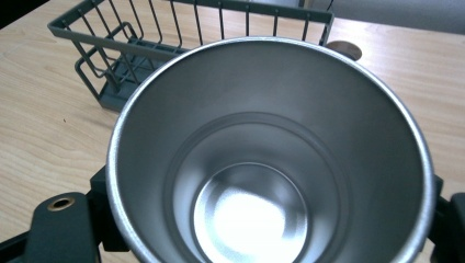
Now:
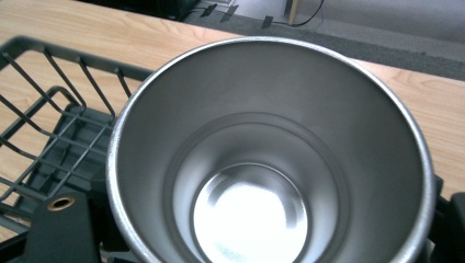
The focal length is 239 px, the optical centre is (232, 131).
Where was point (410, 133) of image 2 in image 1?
on the gripper
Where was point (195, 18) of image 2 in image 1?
hidden
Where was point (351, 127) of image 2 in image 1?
on the gripper
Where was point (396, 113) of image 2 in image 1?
on the gripper
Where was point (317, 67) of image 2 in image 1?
on the gripper
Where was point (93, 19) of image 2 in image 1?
out of view
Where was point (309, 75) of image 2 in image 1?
on the gripper
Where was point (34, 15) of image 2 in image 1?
out of view
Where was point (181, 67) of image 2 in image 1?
on the gripper
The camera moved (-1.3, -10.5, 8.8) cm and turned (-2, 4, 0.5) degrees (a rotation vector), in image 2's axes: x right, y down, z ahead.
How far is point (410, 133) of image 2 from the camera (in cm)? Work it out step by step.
Match in image 1: it moves with the camera, so can't triangulate
Estimated depth ~ 5.3 cm
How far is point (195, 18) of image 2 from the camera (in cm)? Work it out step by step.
Match in image 1: hidden, so can't triangulate
Estimated depth ~ 148.6 cm
